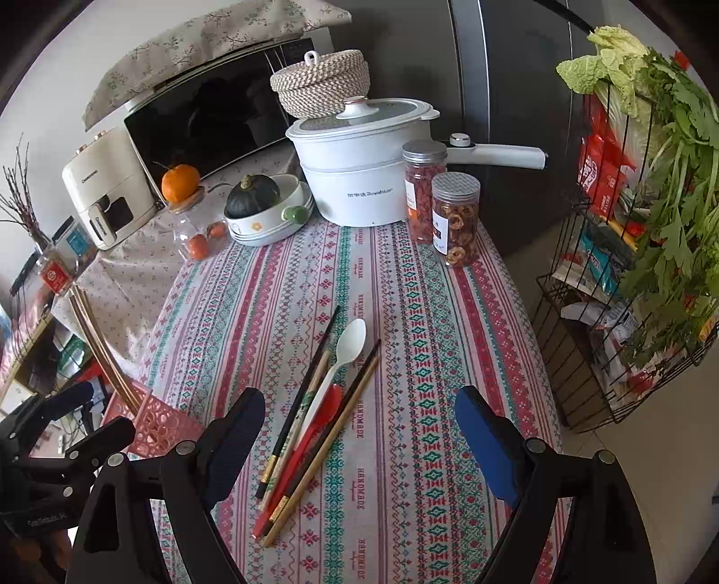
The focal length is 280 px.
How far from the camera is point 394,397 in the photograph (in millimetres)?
271

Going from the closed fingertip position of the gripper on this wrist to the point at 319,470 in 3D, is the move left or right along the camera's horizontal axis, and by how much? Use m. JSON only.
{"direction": "left", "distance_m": 0.042}

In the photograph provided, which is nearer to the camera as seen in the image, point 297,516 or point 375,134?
point 297,516

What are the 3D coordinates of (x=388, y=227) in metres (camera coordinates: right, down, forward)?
(0.044, -0.144, 0.434)

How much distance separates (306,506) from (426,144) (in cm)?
42.9

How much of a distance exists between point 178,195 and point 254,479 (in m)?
0.483

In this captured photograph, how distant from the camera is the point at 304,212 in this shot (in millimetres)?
401

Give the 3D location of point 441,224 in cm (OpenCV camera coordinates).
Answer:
(9.6, -11.1, 31.3)

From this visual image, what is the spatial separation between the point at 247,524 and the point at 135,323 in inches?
27.69

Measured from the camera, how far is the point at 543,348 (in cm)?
47.7

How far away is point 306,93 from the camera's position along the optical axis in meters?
0.323

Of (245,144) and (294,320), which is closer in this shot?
(294,320)

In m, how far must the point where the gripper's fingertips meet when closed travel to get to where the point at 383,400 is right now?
0.151

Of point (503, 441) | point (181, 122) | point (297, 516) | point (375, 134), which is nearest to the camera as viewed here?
point (503, 441)

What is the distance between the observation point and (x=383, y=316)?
33.5cm

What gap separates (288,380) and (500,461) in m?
0.270

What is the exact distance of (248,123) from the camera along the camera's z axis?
47.1 centimetres

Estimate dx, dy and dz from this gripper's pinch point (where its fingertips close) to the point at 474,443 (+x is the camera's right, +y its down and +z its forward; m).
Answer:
(0.041, 0.011, -0.041)

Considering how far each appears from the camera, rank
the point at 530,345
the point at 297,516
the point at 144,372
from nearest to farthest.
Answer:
1. the point at 297,516
2. the point at 530,345
3. the point at 144,372

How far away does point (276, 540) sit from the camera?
0.192 metres

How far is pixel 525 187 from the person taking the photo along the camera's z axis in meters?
0.572

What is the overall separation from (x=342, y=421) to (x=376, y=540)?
12.4 centimetres

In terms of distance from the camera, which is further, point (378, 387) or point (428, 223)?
point (428, 223)

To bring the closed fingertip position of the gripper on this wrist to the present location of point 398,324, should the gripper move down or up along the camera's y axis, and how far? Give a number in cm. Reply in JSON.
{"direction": "up", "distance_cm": 2.7}

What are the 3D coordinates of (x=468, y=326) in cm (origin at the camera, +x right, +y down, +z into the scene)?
(12.3, 1.2, 30.1)

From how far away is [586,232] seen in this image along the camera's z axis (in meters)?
0.284

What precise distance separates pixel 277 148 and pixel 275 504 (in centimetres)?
70.5
